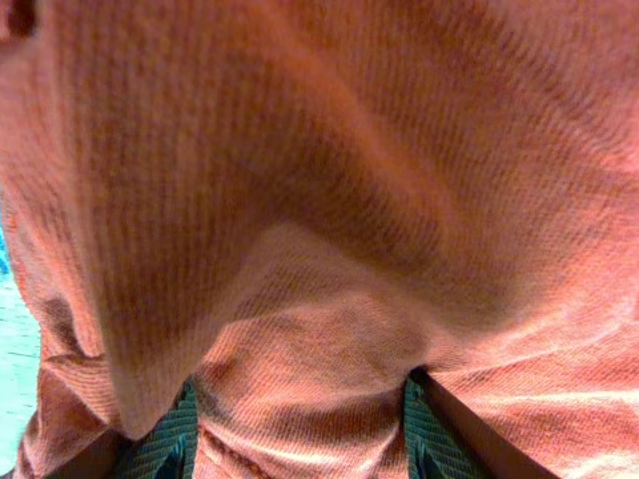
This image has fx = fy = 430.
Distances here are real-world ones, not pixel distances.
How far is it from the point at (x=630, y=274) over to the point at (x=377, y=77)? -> Roughly 5.9 centimeters
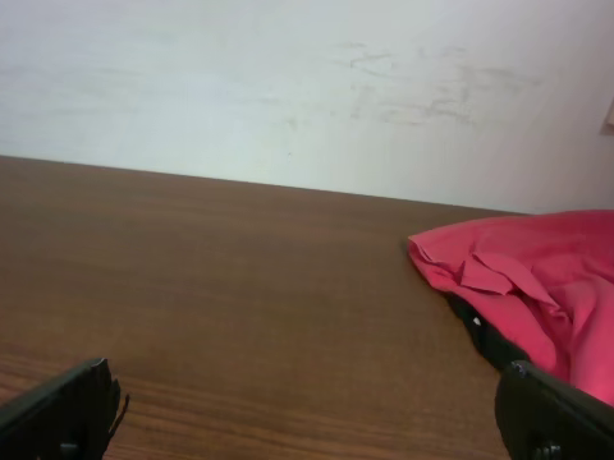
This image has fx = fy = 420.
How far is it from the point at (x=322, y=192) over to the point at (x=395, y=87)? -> Roughly 18.1 centimeters
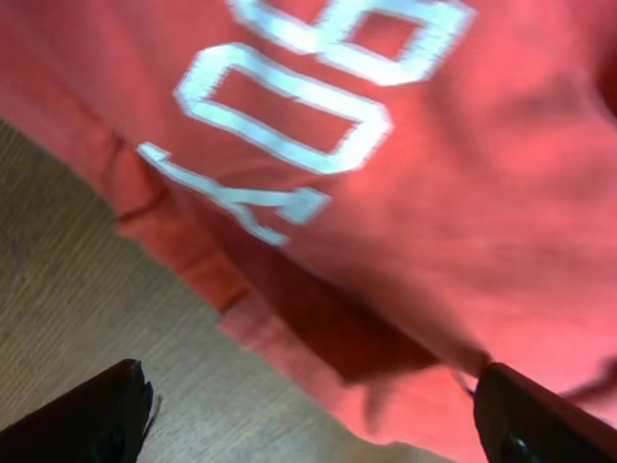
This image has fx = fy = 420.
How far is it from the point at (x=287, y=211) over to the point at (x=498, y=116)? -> Roughly 4.8 centimeters
